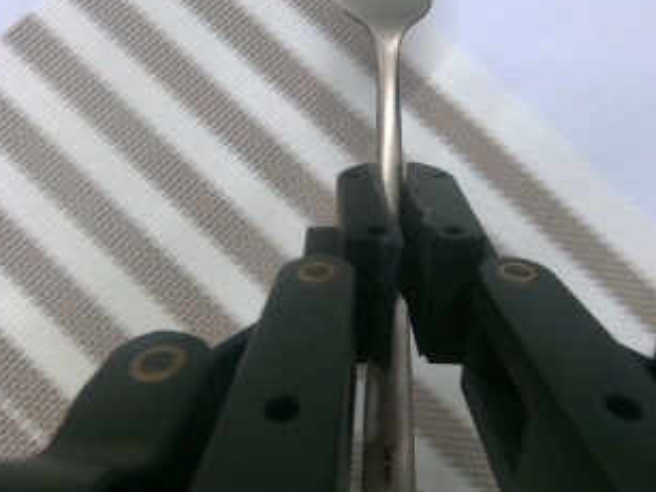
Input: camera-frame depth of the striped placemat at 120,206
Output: 13.5 cm
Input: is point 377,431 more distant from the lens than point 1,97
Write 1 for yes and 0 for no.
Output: 0
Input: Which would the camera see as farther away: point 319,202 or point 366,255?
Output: Point 319,202
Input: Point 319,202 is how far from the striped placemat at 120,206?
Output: 5.6 cm
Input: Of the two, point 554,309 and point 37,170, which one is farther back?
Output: Point 37,170
